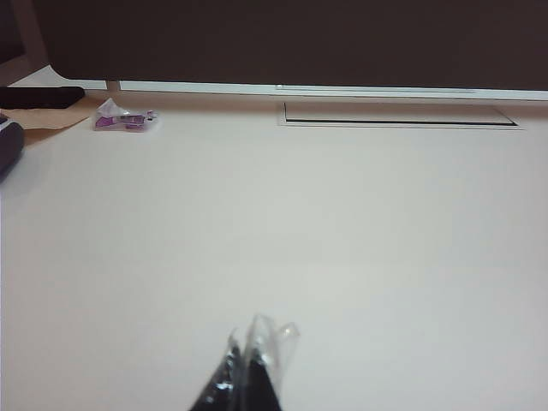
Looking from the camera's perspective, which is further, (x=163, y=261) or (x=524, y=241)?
(x=524, y=241)

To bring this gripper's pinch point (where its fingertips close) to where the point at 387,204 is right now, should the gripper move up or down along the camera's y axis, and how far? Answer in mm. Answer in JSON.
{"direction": "up", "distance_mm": 40}

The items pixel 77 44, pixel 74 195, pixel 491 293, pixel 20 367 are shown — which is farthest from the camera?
pixel 77 44

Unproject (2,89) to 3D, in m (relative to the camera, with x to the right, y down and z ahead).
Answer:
(-0.488, -0.205, 0.680)

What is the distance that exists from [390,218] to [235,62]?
42.5 cm

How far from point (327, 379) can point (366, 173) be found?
0.284 m

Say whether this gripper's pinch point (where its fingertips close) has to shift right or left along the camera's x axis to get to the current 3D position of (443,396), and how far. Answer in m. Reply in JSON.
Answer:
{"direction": "right", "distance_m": 0.107}

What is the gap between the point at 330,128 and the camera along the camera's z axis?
58.9 centimetres

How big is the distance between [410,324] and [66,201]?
34.5 cm

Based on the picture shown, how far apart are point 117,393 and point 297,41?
584 millimetres

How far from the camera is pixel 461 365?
0.829 feet

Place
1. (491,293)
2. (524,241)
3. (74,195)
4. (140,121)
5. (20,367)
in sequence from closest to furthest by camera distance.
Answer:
(20,367) < (491,293) < (524,241) < (74,195) < (140,121)

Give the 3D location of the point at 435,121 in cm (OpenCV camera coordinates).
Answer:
(24.8, -13.7, 62.7)

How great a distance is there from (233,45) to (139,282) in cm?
47.9

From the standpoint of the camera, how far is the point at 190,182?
17.27 inches

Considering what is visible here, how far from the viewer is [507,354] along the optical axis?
0.260 m

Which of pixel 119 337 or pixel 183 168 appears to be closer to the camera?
pixel 119 337

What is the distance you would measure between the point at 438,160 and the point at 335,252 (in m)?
0.245

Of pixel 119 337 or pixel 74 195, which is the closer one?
pixel 119 337

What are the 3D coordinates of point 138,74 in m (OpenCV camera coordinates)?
(-0.248, -0.229, 0.679)

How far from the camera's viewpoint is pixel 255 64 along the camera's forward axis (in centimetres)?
67.3

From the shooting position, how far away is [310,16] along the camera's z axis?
0.627m

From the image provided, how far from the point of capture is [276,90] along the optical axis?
717 mm

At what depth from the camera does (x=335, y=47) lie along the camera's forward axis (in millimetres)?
659

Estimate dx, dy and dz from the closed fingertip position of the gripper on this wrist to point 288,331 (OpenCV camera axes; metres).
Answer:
(0.015, 0.049, 0.175)

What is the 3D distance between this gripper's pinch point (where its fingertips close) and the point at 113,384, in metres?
0.180

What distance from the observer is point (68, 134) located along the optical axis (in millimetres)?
538
